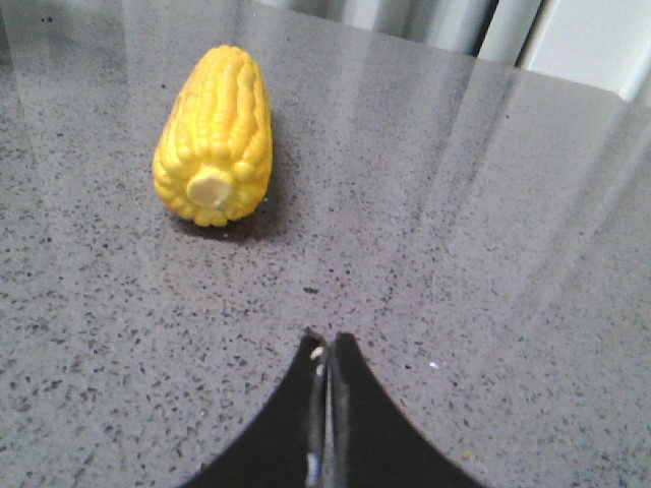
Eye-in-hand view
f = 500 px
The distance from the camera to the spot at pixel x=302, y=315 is 19 cm.
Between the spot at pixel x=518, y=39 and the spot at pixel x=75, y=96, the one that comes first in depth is the spot at pixel x=75, y=96.
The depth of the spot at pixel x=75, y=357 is 16 cm.
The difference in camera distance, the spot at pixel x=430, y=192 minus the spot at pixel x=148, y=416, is 15 cm.
